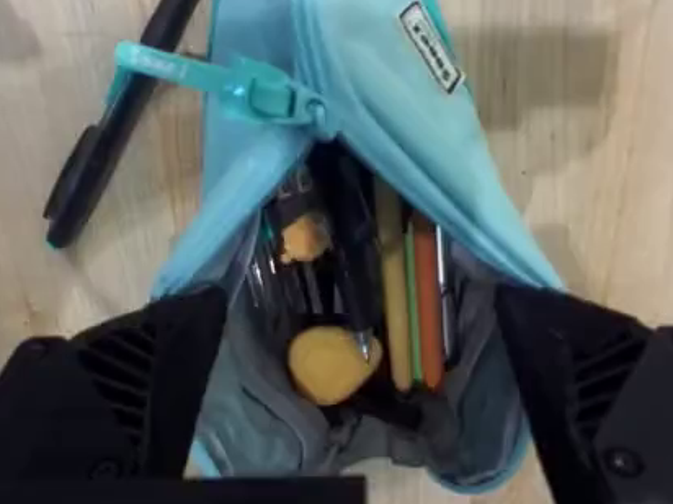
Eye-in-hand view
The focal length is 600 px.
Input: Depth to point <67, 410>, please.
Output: Roughly 11.9 centimetres.
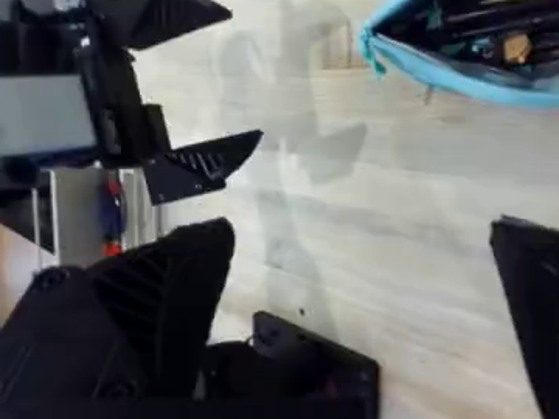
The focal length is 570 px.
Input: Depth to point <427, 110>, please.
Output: Roughly 48.0 centimetres.
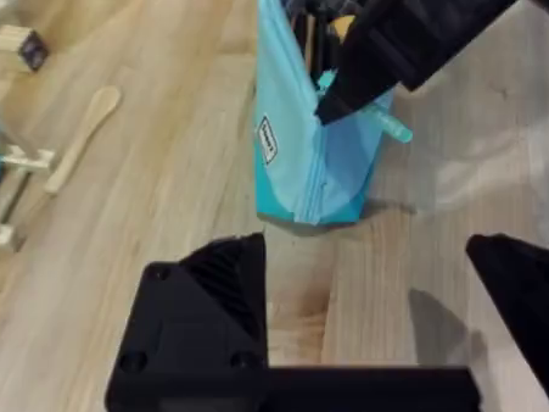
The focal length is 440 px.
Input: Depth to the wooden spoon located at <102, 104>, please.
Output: Roughly 39.3 centimetres.
